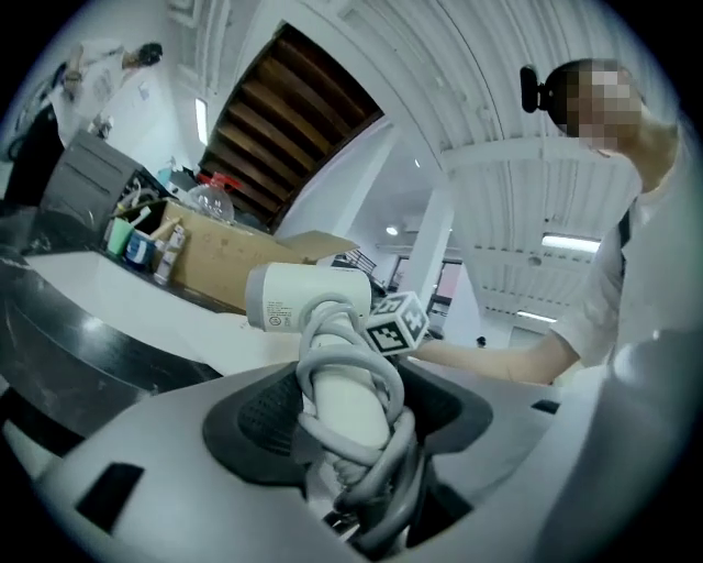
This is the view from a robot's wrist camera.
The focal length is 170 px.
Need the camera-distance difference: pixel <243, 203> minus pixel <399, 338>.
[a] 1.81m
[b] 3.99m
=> a
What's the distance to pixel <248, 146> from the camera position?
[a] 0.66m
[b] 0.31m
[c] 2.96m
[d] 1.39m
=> d
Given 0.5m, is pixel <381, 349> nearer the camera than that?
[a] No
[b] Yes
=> b
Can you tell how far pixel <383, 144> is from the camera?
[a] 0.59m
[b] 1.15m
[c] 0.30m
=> b
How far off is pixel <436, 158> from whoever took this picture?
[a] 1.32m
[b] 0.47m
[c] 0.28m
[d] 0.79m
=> a
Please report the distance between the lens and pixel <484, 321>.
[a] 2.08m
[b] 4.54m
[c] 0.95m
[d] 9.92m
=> b
